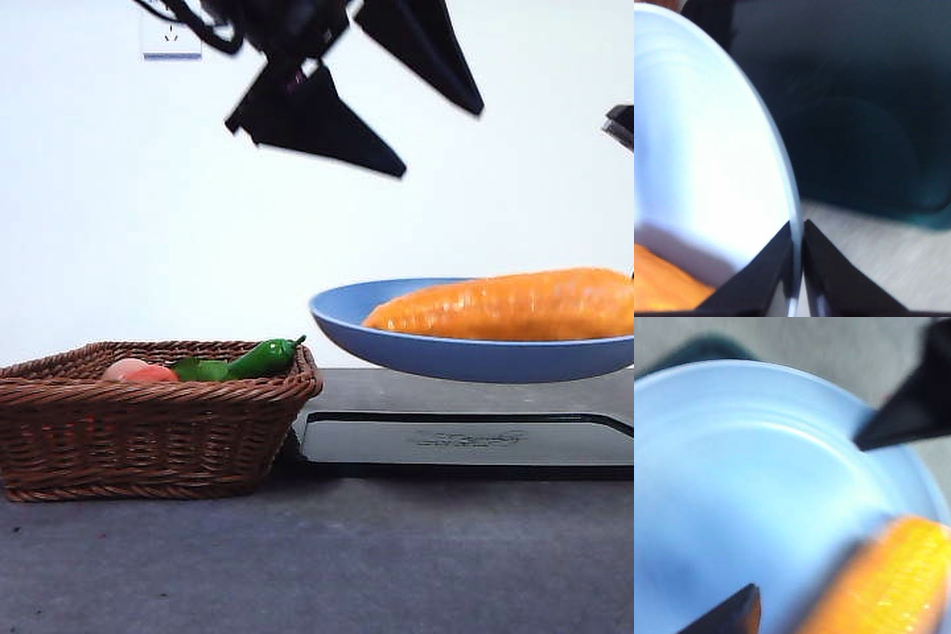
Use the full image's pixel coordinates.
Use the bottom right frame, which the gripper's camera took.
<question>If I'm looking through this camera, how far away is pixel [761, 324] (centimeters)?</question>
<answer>42.9</answer>
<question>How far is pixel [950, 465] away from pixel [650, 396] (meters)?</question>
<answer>0.262</answer>
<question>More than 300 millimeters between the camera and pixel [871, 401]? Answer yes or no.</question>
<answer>yes</answer>
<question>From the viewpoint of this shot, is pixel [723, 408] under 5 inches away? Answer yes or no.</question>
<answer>no</answer>
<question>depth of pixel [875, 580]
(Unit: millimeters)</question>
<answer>234</answer>
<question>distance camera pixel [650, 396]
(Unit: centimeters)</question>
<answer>24.3</answer>
